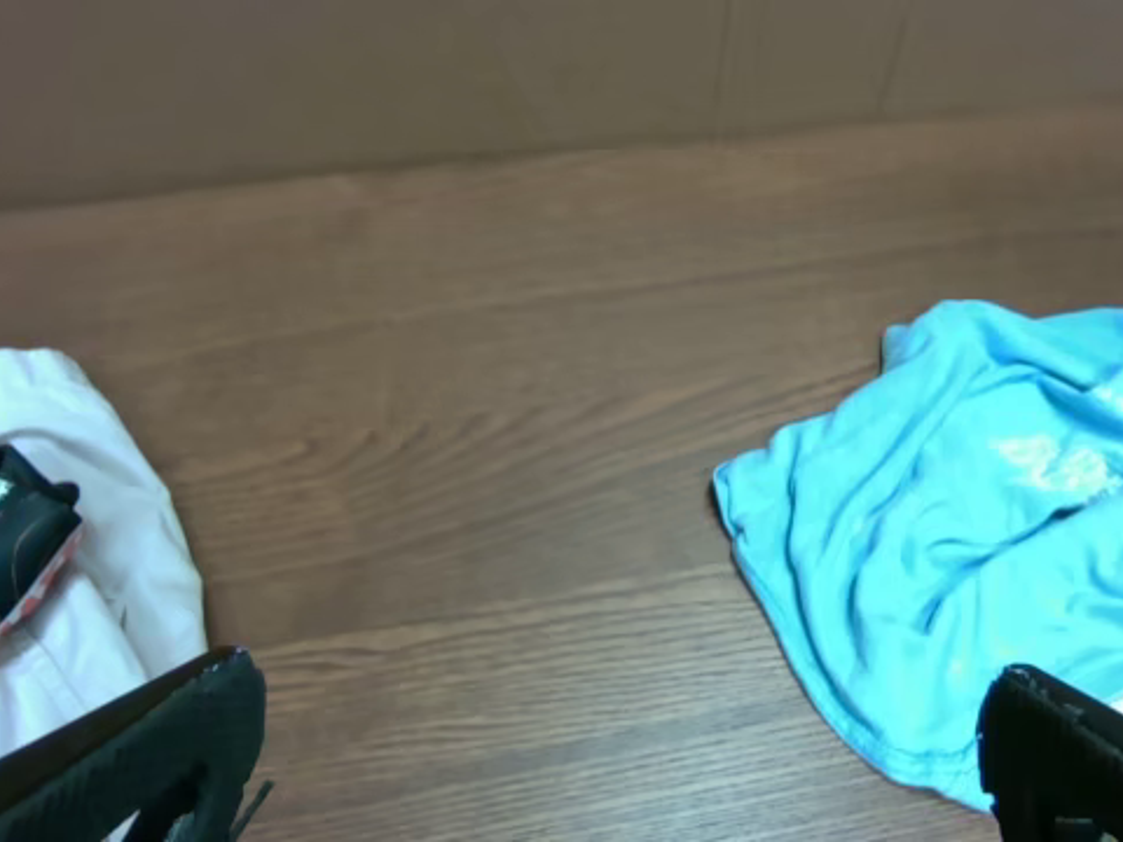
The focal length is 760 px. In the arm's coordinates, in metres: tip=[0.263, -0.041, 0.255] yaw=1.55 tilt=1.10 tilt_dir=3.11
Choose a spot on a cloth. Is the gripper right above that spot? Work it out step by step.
Cloth: at (1070, 501)
Where the gripper would land: below the image
Offset right in the image ≈ 0.250 m
Offset up in the image ≈ 0.186 m
Image right, in the arm's axes = (cos(yaw), sin(yaw)) = (cos(1.55), sin(1.55)) = (0.021, 1.000)
Image up, in the arm's axes = (-sin(yaw), cos(yaw)) = (-1.000, 0.021)
Move = offset right × image right + offset up × image up = 0.250 × (0.021, 1.000) + 0.186 × (-1.000, 0.021) = (-0.181, 0.254) m
Goal = tip + move = (0.263, -0.041) + (-0.181, 0.254) = (0.082, 0.213) m
Distance to move = √((-0.181)² + 0.254²) = 0.312 m
Lined up (within 0.02 m)? 0.312 ≥ 0.02, so no
